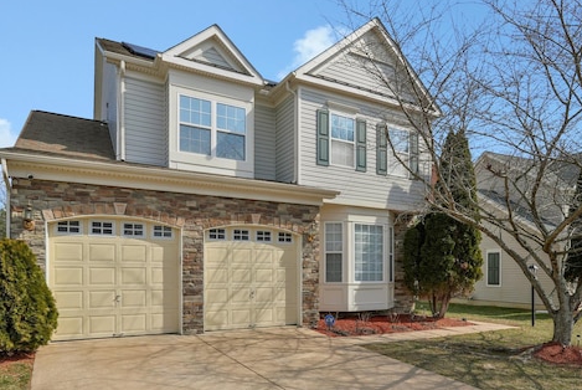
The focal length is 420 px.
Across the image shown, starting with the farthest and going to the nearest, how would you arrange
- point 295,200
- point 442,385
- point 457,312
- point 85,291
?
1. point 457,312
2. point 295,200
3. point 85,291
4. point 442,385

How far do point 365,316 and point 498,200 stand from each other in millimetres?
10213

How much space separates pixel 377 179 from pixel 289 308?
4.67m

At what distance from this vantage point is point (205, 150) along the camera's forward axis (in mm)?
10516

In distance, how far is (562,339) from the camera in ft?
26.8

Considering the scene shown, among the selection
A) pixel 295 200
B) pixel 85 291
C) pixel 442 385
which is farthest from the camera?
pixel 295 200

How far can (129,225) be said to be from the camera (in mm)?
8758

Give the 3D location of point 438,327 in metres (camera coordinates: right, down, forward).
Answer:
(3.93, 3.50, 11.20)

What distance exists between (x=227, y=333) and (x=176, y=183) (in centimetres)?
348

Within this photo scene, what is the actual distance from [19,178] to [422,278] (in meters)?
10.3

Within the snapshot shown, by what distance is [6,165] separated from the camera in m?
7.37

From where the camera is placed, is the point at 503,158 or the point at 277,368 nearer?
the point at 277,368

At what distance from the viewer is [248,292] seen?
9.99 metres

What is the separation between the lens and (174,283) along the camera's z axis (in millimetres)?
9128

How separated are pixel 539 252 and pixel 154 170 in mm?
15818

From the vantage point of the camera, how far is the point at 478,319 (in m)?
13.3

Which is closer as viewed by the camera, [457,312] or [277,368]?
[277,368]

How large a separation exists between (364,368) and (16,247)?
6.10 metres

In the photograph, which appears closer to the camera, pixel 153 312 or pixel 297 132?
pixel 153 312

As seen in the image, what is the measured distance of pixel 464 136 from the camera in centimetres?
965

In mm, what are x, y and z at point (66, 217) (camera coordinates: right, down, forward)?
(-4223, 427, 7983)

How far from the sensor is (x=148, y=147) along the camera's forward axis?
1061cm

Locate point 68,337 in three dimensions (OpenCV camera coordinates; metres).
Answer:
(-4.22, 2.70, 8.10)
